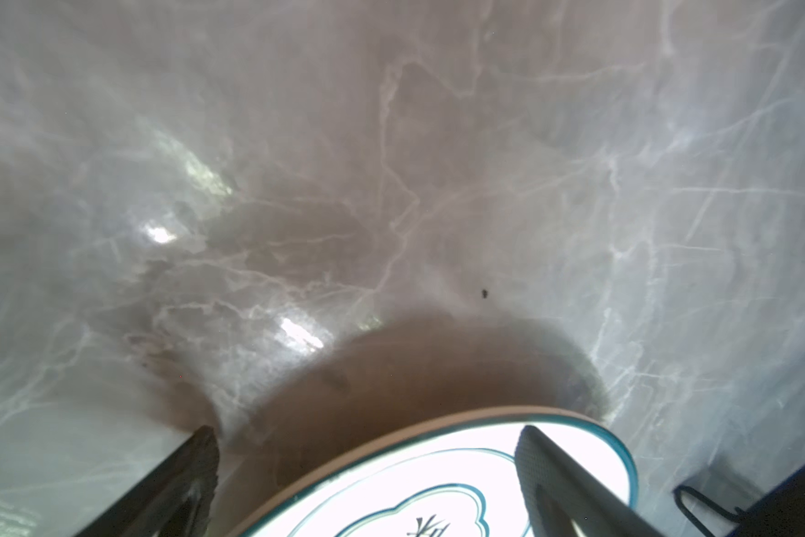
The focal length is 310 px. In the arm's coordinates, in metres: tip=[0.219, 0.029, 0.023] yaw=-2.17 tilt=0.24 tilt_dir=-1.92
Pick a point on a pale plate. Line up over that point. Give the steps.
Pale plate: pixel (424, 488)
Spot straight below the gripper: (355, 404)
Offset right in the picture ≈ 0.025 m
Offset up in the picture ≈ -0.037 m
Picture right, in the arm's axes = (cos(yaw), sin(yaw)) = (cos(-2.17), sin(-2.17)) = (-0.564, -0.826)
Picture up, in the arm's axes = (-sin(yaw), cos(yaw)) = (0.826, -0.564)
Move = offset right * picture right + offset up * picture up = 0.025 * (-0.564, -0.826) + (-0.037) * (0.826, -0.564) = (-0.045, 0.000) m
Goal = tip + move = (0.219, 0.029) + (-0.045, 0.000) = (0.174, 0.029) m
Distance to move = sqrt((-0.045)^2 + 0.000^2) = 0.045 m
Already lined up (within 0.02 m)? 0.045 >= 0.02, so no
